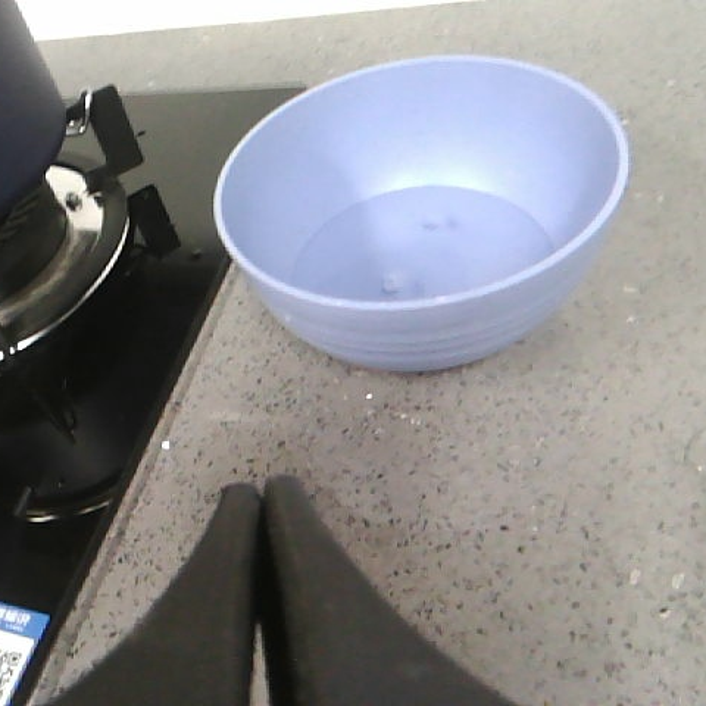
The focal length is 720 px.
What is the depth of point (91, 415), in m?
0.31
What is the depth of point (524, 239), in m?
0.31
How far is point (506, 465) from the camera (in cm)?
25.6
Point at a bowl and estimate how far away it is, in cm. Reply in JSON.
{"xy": [416, 209], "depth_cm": 33.1}
